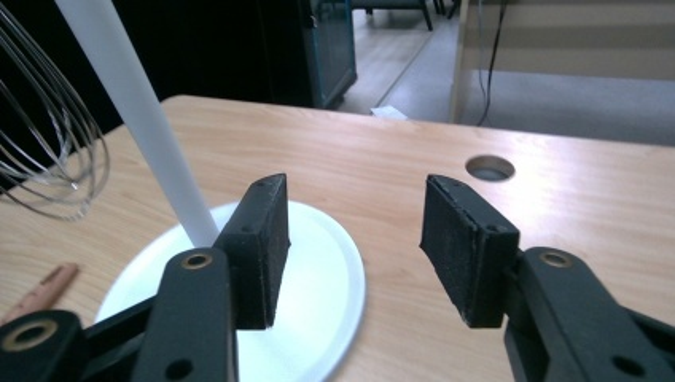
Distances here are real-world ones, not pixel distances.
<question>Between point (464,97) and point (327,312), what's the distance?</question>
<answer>About 161.6 centimeters.</answer>
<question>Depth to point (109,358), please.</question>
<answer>Depth: 5.9 centimeters.</answer>
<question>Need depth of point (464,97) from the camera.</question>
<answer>I'd say 164.4 centimeters.</answer>
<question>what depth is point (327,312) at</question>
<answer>Somewhere near 24.7 centimeters.</answer>
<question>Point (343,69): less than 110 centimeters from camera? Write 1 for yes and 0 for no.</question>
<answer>0</answer>
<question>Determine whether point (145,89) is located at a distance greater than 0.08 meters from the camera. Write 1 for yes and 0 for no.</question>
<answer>1</answer>
